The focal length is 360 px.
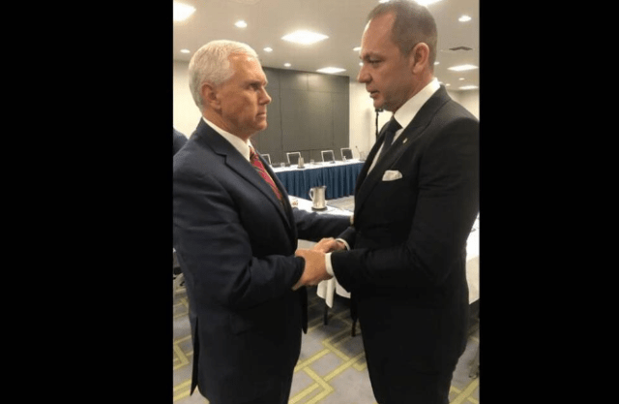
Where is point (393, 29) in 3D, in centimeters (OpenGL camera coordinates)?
(22, 46, -98)

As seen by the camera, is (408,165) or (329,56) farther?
(329,56)

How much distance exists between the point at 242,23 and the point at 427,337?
581 cm

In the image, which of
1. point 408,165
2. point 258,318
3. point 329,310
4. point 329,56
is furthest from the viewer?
point 329,56

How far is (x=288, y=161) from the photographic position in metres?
8.49

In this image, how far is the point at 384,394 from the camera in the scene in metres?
1.16

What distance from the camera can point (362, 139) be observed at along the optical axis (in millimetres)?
13391

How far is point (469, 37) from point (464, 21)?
1.16 m

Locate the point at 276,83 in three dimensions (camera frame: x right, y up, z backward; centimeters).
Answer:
(-96, 338, -1042)

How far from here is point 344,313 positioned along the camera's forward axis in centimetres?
321

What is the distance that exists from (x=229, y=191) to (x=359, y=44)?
702cm

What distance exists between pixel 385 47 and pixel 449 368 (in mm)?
967

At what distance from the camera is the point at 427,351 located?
1076 millimetres

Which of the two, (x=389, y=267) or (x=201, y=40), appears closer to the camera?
(x=389, y=267)

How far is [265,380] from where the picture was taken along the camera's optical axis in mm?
1181

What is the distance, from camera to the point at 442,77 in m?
12.2

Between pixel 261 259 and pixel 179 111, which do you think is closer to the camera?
pixel 261 259

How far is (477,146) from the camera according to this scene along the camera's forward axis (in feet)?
2.99

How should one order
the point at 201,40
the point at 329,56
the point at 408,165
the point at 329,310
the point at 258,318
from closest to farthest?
the point at 408,165 < the point at 258,318 < the point at 329,310 < the point at 201,40 < the point at 329,56

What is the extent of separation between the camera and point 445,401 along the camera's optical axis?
1138 millimetres

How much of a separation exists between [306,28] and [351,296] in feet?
19.2

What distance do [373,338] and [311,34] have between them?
642cm

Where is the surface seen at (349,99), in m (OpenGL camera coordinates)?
(1.40, 3.59, -12.73)
